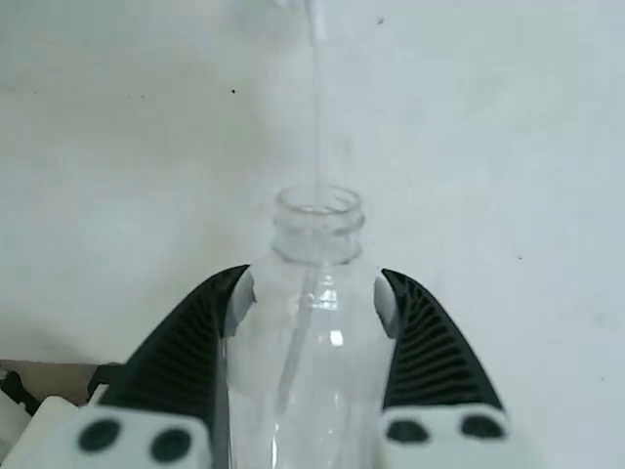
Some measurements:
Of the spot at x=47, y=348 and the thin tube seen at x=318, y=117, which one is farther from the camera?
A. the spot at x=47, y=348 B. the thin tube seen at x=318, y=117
A
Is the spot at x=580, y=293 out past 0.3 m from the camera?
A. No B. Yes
A
